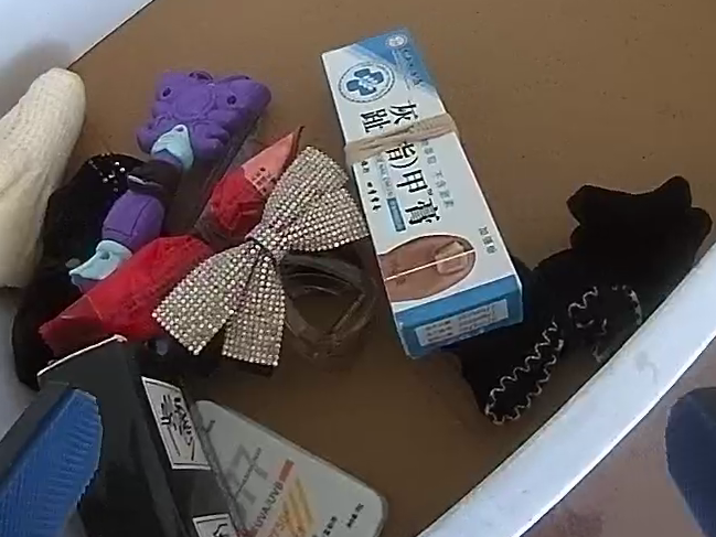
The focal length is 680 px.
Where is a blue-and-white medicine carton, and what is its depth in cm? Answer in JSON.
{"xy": [423, 200], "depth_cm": 22.3}
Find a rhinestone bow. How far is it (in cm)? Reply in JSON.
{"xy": [268, 288], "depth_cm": 21.6}
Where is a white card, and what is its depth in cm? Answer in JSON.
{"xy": [301, 519], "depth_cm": 21.7}
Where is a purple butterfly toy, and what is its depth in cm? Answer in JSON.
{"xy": [191, 122], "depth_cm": 27.6}
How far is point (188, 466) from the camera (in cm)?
18.7
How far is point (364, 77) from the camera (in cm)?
26.7
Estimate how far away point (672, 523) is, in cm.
21.2
